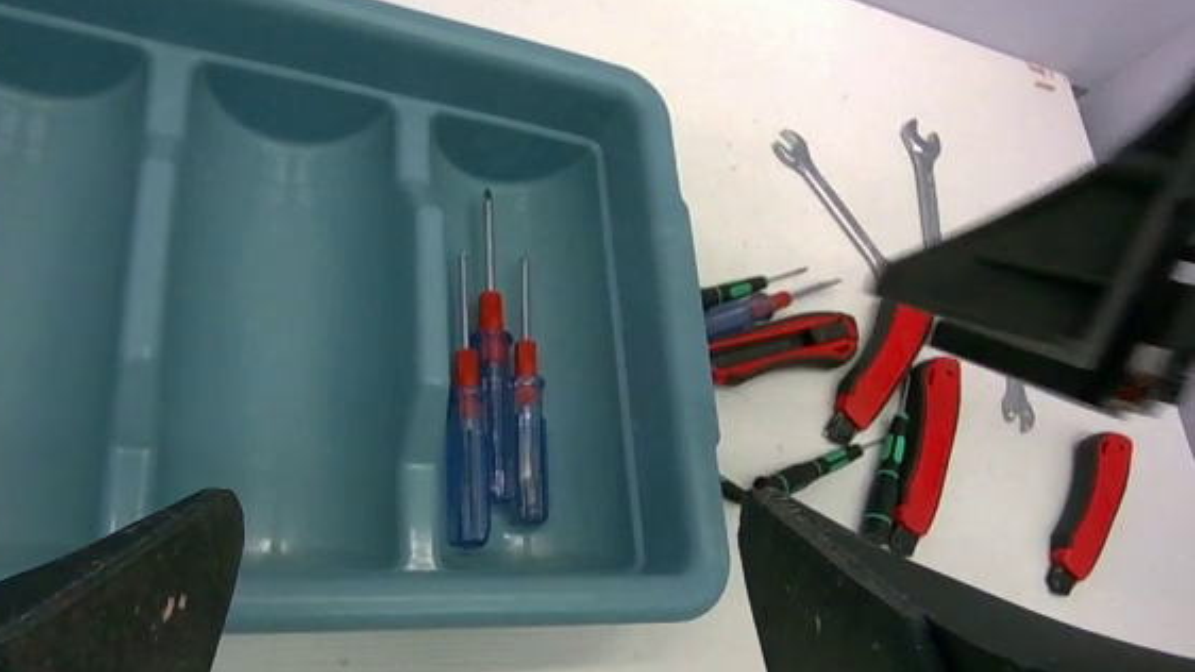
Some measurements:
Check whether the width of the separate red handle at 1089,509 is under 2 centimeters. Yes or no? No.
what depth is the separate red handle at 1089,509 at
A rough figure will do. 61 centimeters.
